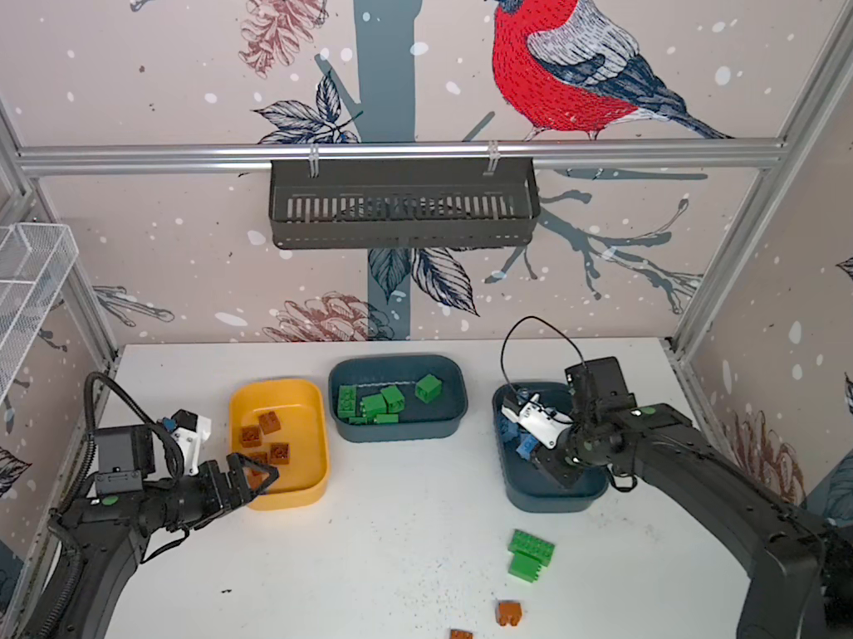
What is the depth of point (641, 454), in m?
0.632
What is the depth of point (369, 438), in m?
1.095
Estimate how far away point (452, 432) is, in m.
1.099
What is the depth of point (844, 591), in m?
0.496
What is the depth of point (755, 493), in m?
0.533
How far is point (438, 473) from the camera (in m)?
1.058
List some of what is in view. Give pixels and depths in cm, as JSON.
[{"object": "green lego", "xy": [530, 545], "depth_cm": 94.2}, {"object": "green lego", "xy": [523, 567], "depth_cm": 92.6}, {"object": "long green lego brick", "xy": [347, 393], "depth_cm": 114.4}, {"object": "yellow plastic bin", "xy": [282, 422], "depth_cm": 111.6}]
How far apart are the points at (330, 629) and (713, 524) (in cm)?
53.7
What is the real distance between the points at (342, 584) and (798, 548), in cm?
60.4
